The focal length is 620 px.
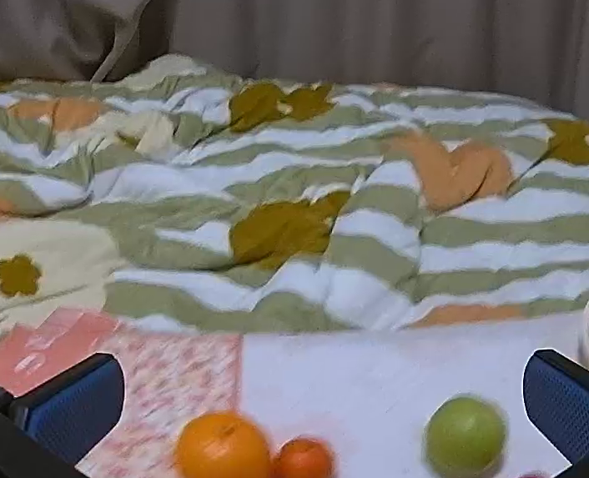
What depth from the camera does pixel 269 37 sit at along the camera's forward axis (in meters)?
1.506

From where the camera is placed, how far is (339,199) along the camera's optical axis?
980 mm

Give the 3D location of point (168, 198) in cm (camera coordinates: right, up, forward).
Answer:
(-19.8, 6.2, 96.5)

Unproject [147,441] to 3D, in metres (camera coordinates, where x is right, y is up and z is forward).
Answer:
(-0.099, -0.136, 0.395)

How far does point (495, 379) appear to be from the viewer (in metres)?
0.447

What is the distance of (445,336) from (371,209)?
0.425 metres

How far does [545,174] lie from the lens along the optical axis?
1.077 meters

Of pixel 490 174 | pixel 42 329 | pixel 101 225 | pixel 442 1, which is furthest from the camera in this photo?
pixel 442 1

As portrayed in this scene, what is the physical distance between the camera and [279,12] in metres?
1.459

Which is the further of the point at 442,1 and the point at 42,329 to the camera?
the point at 442,1

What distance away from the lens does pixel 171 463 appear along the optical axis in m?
0.382

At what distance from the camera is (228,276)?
33.36 inches

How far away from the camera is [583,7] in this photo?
1368mm

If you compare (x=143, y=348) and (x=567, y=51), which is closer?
(x=143, y=348)

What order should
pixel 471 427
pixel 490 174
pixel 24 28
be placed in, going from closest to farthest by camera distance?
pixel 471 427
pixel 490 174
pixel 24 28

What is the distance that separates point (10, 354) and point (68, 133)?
725 mm

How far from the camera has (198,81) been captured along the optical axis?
4.346ft

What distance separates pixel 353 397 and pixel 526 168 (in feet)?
2.641

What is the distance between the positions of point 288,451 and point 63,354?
19.7 centimetres

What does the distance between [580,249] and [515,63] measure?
0.835 m

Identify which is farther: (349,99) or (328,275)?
(349,99)

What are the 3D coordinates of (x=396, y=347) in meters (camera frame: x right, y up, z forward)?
(0.079, -0.085, 0.478)

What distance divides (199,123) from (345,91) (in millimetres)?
365
